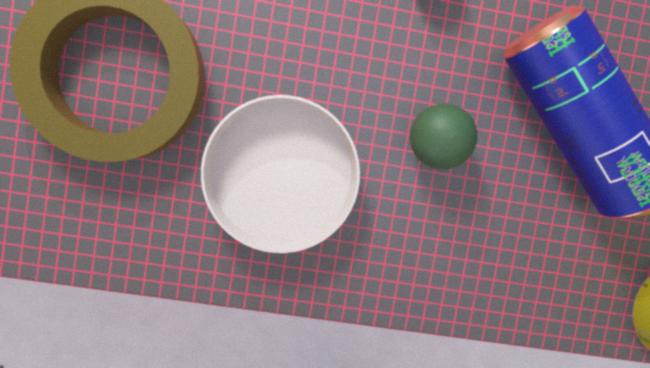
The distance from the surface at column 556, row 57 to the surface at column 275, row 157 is 7 in.
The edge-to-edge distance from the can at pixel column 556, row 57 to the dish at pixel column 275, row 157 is 4 in.
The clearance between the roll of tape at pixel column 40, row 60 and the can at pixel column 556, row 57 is 8 in.
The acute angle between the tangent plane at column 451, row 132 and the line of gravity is 82 degrees.
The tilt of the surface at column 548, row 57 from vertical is 52 degrees.
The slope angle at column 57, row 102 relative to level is 90 degrees.
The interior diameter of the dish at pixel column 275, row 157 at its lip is 4 in.
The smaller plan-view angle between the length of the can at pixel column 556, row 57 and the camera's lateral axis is 56 degrees.
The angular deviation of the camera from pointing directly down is 7 degrees.
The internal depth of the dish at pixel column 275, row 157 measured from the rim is 1 in.
